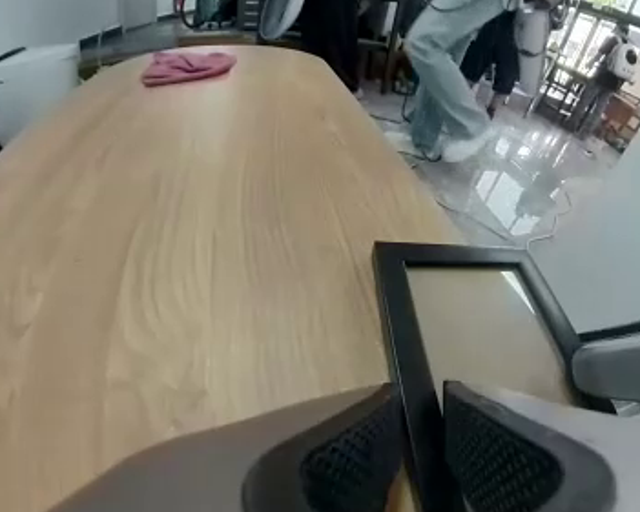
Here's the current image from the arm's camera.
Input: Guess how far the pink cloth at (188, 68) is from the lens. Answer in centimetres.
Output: 40.3 centimetres.
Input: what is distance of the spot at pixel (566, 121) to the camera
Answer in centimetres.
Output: Roughly 233.5 centimetres.
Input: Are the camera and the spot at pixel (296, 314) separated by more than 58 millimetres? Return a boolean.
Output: true
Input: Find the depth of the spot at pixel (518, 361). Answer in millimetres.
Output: I'd estimate 101 millimetres.
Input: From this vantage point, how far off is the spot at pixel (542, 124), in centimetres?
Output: Around 218.1 centimetres.
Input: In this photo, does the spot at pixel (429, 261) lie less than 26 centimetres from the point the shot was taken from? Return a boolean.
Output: true
